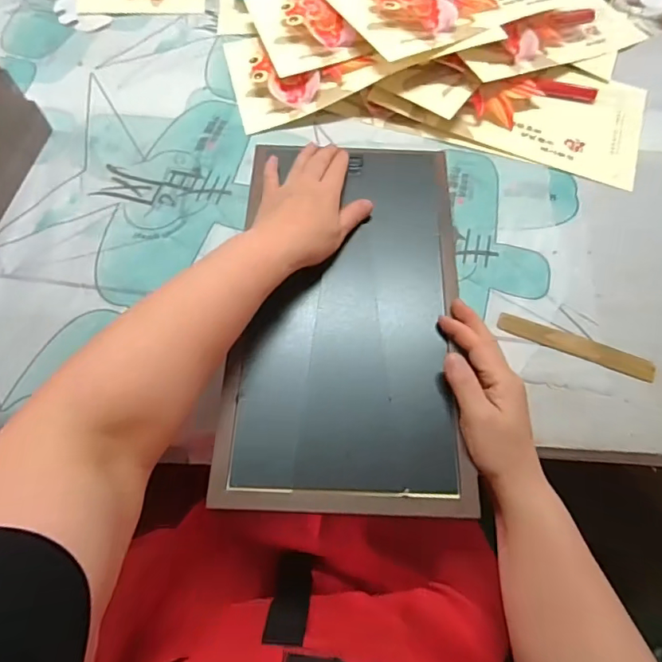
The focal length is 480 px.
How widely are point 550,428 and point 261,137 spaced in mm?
440

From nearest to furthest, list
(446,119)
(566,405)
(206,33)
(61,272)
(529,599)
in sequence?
1. (529,599)
2. (566,405)
3. (61,272)
4. (446,119)
5. (206,33)

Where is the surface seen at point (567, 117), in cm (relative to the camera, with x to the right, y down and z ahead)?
(29.4, -26.7, 57.7)

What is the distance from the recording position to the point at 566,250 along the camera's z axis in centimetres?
50.2

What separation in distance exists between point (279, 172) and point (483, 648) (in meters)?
0.462

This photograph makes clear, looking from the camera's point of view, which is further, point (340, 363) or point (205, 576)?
point (205, 576)

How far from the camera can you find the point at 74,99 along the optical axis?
57.6 cm

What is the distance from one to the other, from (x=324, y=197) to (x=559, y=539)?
32.0 centimetres

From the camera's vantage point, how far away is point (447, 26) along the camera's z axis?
1.750 ft

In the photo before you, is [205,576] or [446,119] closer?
[205,576]

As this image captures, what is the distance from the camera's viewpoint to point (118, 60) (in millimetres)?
609

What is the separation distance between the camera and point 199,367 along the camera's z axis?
0.333 meters

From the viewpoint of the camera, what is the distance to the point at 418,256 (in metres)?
0.449

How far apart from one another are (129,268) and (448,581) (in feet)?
1.389

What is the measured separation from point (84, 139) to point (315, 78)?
0.934 ft

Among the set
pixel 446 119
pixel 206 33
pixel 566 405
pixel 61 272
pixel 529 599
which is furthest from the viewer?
pixel 206 33

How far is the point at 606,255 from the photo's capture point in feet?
1.649

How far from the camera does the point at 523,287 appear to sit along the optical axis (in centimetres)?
48.2

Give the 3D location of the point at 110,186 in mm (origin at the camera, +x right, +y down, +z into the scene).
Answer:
(-248, -163, 530)

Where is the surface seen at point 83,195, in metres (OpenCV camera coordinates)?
(-0.275, -0.152, 0.526)

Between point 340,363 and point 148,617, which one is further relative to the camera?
point 148,617

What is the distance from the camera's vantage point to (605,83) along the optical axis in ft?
1.962

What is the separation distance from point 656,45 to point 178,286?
0.740m
